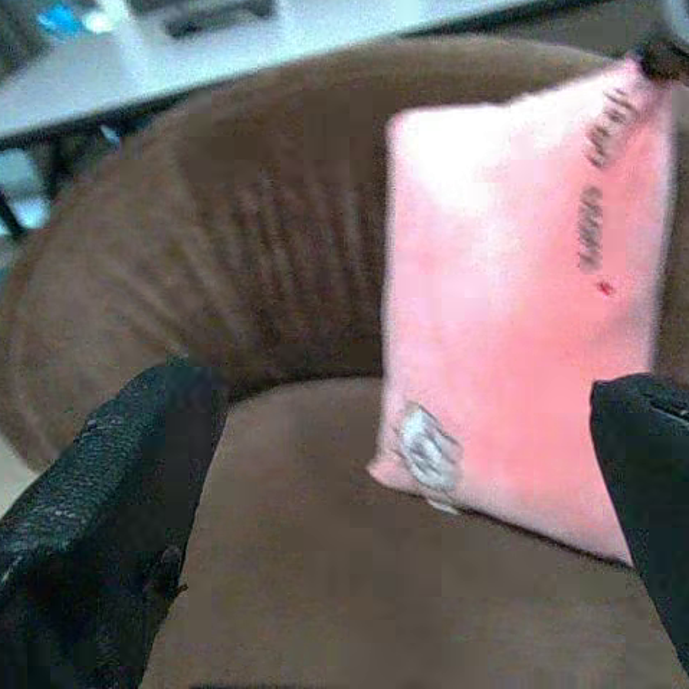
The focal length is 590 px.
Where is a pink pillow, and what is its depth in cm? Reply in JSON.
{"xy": [530, 203], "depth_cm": 46.4}
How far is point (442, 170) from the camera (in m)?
0.526
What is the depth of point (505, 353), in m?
0.487
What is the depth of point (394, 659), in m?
0.484
